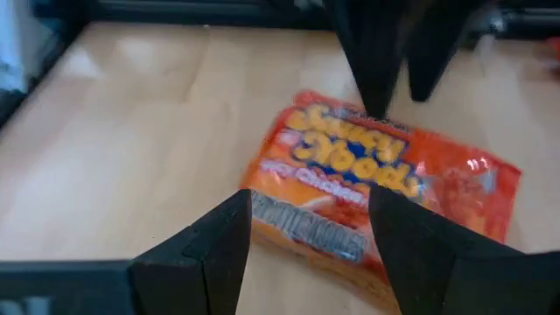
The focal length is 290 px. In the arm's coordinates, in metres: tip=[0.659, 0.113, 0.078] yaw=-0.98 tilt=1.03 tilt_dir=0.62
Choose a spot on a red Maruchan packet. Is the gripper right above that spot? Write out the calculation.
Red Maruchan packet: pixel (335, 151)
Going straight down, the gripper lands at: (302, 251)
Error right in the picture ≈ 0.023 m
Error up in the picture ≈ 0.057 m
Picture right, in the arm's axes = (cos(yaw), sin(yaw)) = (cos(-0.98), sin(-0.98)) = (0.557, -0.830)
Picture up, in the arm's axes = (-sin(yaw), cos(yaw)) = (0.830, 0.557)
Move = error right × picture right + error up × picture up = 0.023 × (0.557, -0.830) + 0.057 × (0.830, 0.557) = (0.060, 0.013) m
Goal = tip + move = (0.659, 0.113) + (0.060, 0.013) = (0.719, 0.126) m
Distance to move = √(0.060² + 0.013²) = 0.061 m
Lined up (within 0.02 m)? 0.061 ≥ 0.02, so no
